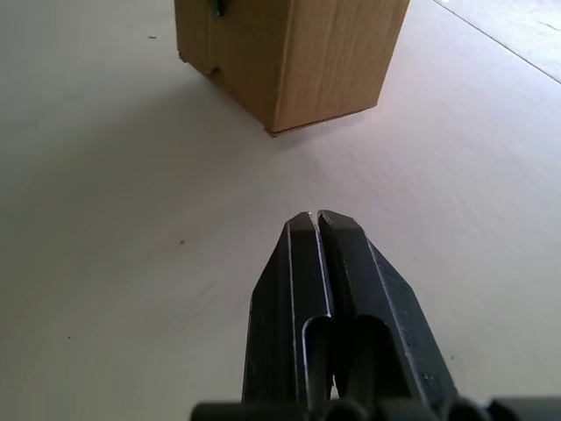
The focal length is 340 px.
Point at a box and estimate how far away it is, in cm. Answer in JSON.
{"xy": [297, 53], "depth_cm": 14.7}
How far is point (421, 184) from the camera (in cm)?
17.4
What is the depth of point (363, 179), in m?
0.172
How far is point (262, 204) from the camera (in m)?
0.155
